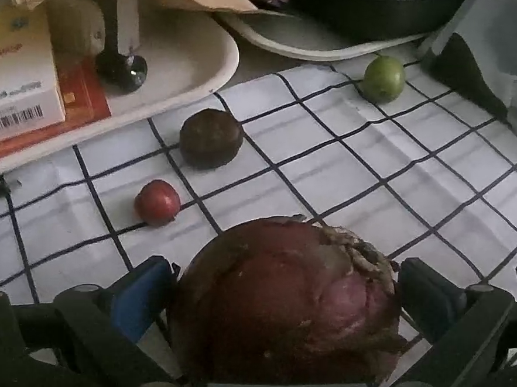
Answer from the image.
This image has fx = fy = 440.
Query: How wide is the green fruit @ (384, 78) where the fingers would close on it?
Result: 2.9cm.
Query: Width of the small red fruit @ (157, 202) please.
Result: 2.1cm.
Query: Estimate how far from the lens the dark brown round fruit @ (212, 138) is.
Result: 22.6cm.
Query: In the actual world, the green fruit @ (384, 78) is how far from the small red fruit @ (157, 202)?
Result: 17.0cm.
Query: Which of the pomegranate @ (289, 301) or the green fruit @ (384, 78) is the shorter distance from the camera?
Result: The pomegranate.
